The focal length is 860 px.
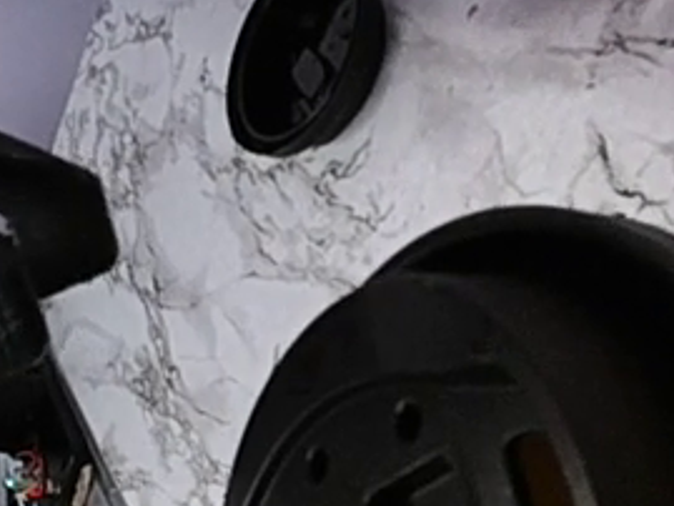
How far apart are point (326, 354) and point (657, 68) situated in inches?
6.00

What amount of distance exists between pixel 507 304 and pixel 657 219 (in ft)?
0.478

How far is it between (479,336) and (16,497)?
60.1 cm

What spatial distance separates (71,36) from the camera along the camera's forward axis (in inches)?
27.19

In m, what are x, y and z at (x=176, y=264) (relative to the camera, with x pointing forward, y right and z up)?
(0.433, -0.081, -0.006)

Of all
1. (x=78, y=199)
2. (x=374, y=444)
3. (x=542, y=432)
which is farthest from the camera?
(x=78, y=199)

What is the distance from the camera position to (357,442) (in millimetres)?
95

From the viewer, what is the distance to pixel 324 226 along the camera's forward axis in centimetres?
33.1

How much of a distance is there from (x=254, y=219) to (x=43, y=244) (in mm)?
259

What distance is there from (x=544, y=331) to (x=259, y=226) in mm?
302

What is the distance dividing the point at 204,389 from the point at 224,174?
0.102 metres

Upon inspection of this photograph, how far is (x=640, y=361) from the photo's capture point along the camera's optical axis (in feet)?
0.243

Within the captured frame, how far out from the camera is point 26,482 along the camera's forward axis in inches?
19.80

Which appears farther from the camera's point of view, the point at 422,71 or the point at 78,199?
the point at 422,71

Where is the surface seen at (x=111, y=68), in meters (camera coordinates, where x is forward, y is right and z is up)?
(0.585, -0.158, 0.129)

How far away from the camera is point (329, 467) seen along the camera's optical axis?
99 mm

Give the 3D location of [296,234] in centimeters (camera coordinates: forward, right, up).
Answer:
(34.4, -1.6, 0.7)

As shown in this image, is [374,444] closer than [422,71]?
Yes

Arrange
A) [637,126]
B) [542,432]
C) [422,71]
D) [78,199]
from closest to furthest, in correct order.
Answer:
[542,432], [78,199], [637,126], [422,71]

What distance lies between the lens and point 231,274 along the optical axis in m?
0.383

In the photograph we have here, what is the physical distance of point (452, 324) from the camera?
8.2 centimetres

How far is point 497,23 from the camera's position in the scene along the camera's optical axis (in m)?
0.269
